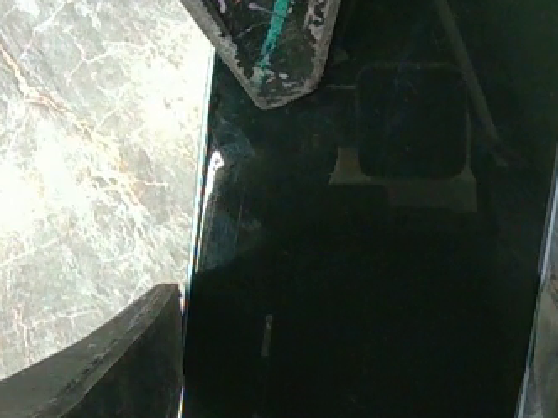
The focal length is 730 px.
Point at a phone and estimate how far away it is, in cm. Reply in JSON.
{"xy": [380, 185], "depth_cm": 15.5}
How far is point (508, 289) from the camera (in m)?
0.153
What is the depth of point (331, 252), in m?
0.157
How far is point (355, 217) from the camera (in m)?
0.156
